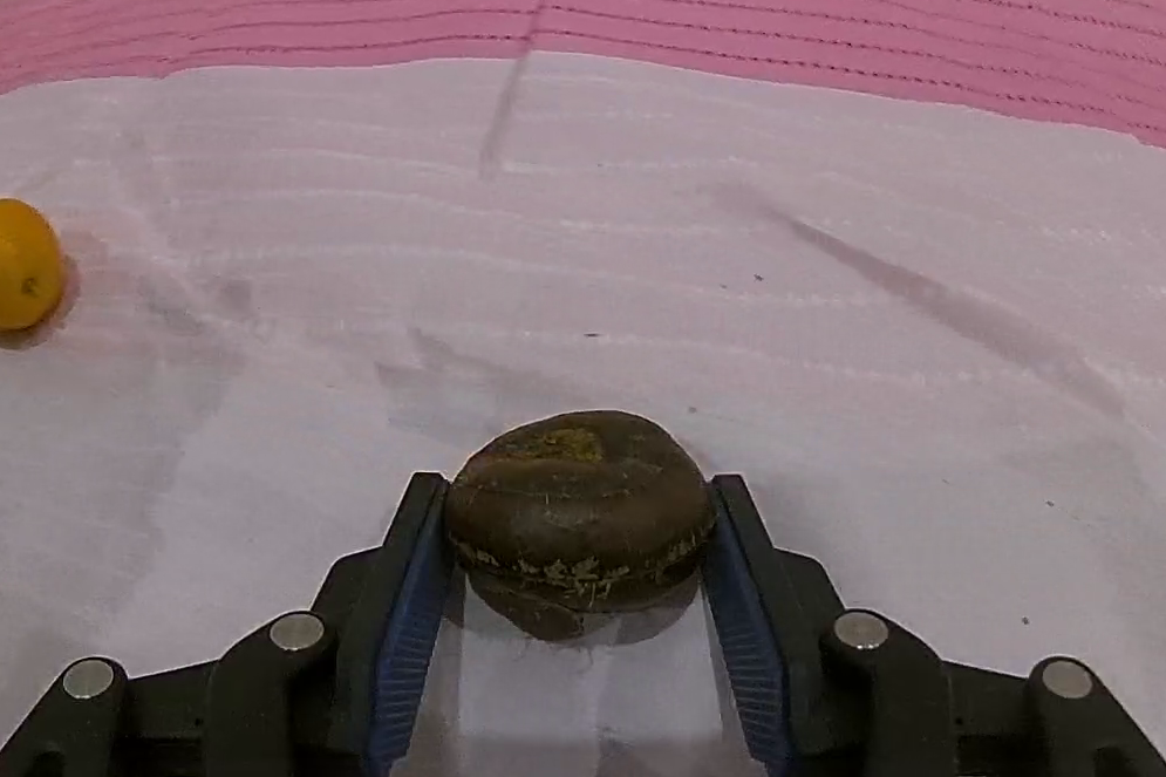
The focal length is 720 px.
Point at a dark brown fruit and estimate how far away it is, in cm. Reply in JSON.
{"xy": [568, 516], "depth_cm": 9.7}
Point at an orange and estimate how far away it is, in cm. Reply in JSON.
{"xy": [8, 267], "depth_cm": 14.4}
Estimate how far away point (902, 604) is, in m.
0.112
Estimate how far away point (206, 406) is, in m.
0.145
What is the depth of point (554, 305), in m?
0.159
